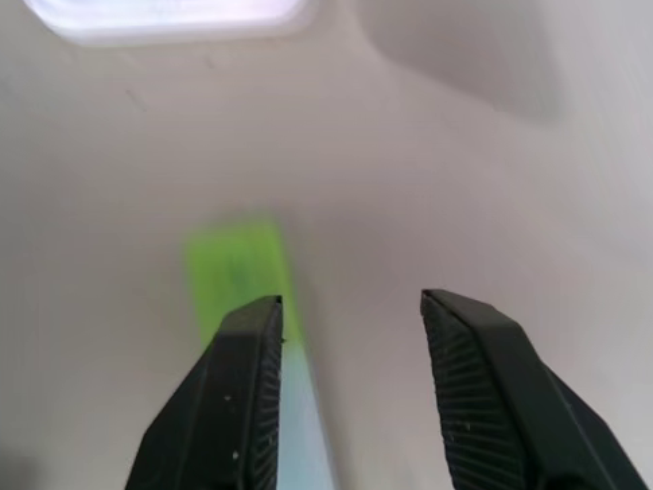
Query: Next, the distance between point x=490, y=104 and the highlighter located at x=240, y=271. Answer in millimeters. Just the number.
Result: 99
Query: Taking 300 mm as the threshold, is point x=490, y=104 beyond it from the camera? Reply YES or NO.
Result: NO.
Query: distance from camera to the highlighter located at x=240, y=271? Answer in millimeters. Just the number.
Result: 127
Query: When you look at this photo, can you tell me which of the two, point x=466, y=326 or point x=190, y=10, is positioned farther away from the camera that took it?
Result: point x=190, y=10
